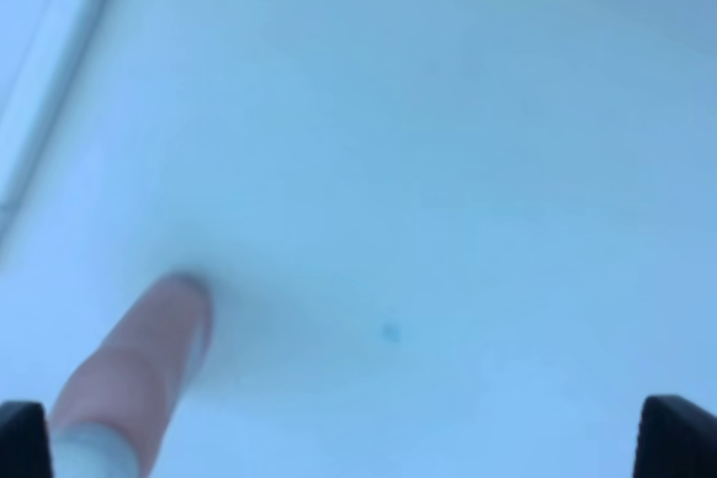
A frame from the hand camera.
> To grab the small pink bottle seen at (x=110, y=417), should the gripper head left or right in the camera's view?
left
> If air were blown at the small pink bottle seen at (x=110, y=417) from the photo's middle outward, which way would the small pink bottle seen at (x=110, y=417) be pushed, left or right?
left
